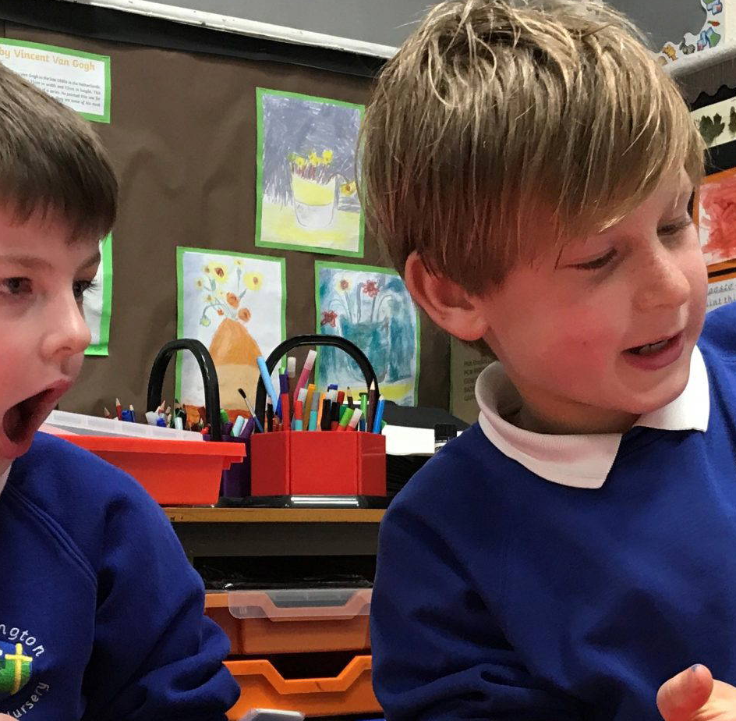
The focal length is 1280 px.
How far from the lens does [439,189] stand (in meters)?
0.81

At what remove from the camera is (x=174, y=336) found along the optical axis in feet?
7.17

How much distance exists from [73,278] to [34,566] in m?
0.19

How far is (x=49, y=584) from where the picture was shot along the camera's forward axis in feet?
2.74

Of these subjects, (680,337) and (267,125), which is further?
(267,125)

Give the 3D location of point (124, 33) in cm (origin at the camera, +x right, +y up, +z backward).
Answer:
(-40, 53, -218)

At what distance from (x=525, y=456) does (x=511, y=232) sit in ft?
0.44

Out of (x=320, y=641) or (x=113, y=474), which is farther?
(x=320, y=641)

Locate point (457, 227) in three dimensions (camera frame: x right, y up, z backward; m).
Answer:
(0.05, 0.08, -0.80)

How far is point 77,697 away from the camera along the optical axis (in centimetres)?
85

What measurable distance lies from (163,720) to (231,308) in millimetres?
1420

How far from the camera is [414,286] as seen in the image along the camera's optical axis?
34.4 inches

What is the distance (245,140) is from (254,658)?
963 mm

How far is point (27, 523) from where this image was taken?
85 centimetres

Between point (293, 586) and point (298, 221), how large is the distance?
2.56ft

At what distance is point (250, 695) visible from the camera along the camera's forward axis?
1685 mm

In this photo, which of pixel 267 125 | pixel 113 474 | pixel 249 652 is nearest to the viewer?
pixel 113 474

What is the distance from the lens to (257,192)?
7.50 ft

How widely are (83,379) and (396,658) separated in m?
1.41

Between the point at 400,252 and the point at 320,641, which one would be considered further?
the point at 320,641

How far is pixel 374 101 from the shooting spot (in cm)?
88

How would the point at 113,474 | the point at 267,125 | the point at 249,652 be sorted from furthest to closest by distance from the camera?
the point at 267,125
the point at 249,652
the point at 113,474

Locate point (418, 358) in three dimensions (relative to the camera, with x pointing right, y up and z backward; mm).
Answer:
(94, 1, -2412)
